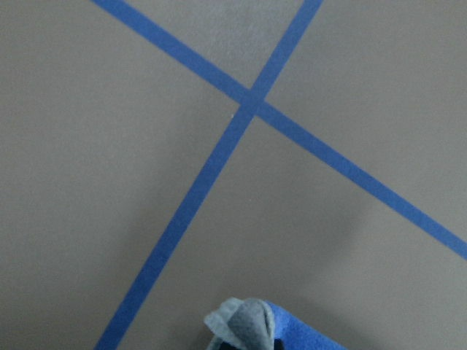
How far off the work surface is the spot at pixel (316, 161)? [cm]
0.0 cm
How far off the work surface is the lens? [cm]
18.5 cm
